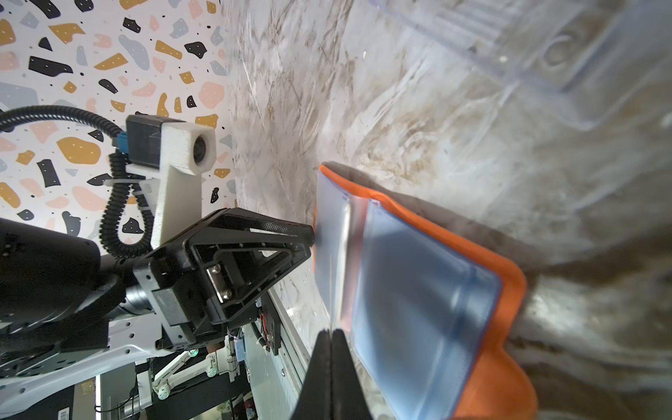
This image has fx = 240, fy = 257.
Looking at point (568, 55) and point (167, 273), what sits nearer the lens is point (568, 55).
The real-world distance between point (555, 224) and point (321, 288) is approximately 15.4 centimetres.
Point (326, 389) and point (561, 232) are 7.9 centimetres apart.
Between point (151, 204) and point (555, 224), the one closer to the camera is point (555, 224).
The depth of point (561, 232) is 6.8 centimetres.
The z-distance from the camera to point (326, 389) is 6.5 centimetres.
